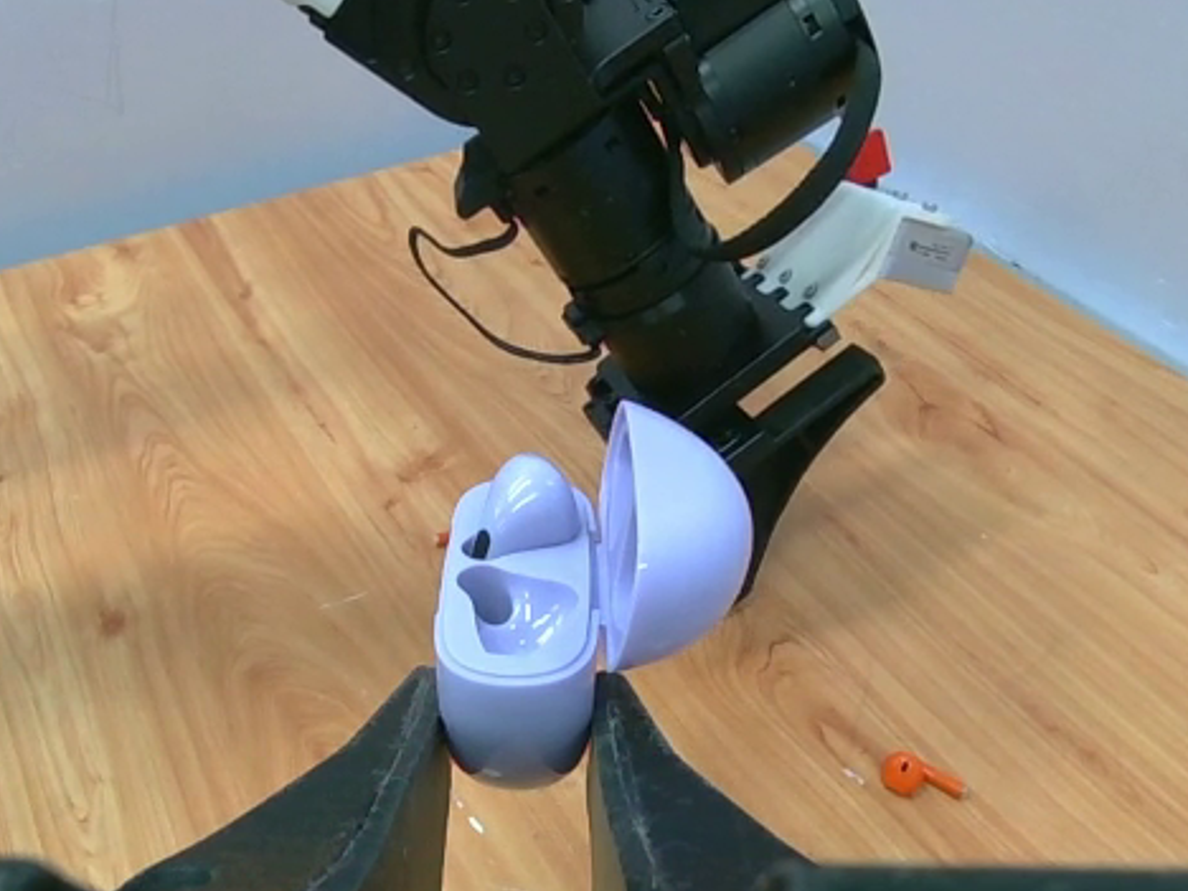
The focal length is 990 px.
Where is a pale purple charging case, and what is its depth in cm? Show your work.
Position in the image: (574, 585)
Opposite edges: (439, 711), (706, 444)
Size in pixels = sqrt((706 - 439)**2 + (711 - 444)**2) = 378 px
True size ~ 4.7 cm
Distance from the camera = focal length * true size / size in pixels = 990 * 4.7 / 378 = 12.3 cm
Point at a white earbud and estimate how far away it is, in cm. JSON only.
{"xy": [534, 511], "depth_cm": 13.5}
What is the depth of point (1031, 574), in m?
0.473
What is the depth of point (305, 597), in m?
0.460
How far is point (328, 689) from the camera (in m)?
0.425
